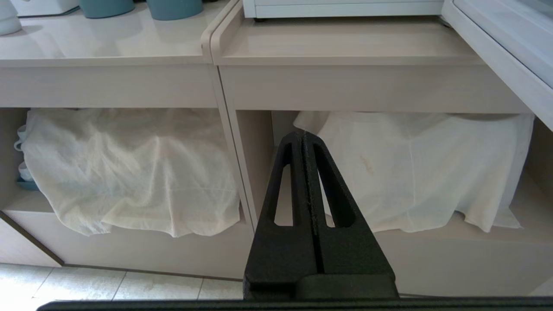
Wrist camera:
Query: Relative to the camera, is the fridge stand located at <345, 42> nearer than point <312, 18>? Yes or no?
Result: Yes.
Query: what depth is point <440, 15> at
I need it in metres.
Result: 0.490 metres.
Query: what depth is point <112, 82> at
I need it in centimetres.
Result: 51.1 centimetres.
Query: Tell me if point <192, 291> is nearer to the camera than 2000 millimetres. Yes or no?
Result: Yes.
